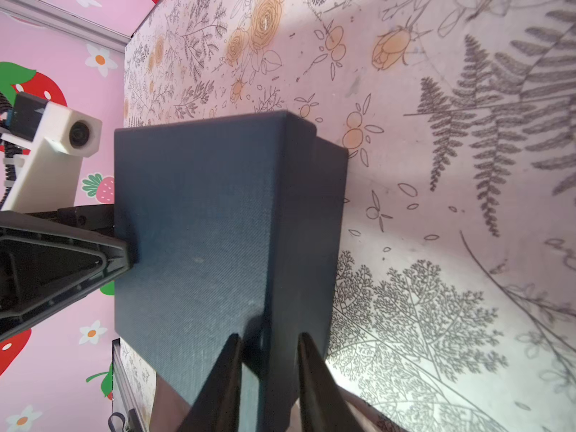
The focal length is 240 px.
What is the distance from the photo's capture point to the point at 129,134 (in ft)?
0.451

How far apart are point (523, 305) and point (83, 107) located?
2.459ft

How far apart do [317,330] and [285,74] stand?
16.4cm

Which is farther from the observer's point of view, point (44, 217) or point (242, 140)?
point (44, 217)

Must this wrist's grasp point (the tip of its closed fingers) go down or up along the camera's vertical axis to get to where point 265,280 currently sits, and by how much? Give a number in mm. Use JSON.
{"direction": "up", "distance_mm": 27}

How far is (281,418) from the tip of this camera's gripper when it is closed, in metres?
0.035

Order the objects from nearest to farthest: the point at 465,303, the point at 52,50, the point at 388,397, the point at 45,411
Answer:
the point at 465,303 < the point at 388,397 < the point at 52,50 < the point at 45,411

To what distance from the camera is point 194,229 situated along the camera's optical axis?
10.8 centimetres

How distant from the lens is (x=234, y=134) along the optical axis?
0.091 meters

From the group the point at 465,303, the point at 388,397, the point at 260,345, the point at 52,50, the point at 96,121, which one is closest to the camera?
the point at 260,345

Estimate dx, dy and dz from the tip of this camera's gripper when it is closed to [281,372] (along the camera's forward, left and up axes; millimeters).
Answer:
(2, -5, -9)

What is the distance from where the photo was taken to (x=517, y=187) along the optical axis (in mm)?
99

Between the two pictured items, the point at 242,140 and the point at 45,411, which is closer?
the point at 242,140

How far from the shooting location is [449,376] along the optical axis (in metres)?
0.116

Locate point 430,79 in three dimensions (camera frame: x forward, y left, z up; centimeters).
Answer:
(11.7, -6.6, 6.0)

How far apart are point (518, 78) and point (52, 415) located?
999mm

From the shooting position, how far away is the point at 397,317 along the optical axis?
0.131 m

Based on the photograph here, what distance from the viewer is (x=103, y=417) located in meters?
0.679

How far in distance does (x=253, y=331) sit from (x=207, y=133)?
0.249 ft

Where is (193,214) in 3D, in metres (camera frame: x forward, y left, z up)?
(0.108, 0.044, 0.001)

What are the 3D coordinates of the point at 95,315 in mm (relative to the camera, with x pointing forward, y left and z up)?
(614, 513, -249)

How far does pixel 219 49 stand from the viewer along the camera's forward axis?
24.1cm

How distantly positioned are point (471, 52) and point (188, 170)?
0.132 m

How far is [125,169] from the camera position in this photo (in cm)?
14.2

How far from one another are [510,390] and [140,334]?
0.593 ft

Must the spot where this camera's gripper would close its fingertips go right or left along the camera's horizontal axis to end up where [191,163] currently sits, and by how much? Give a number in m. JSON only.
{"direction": "left", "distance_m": 0.036}
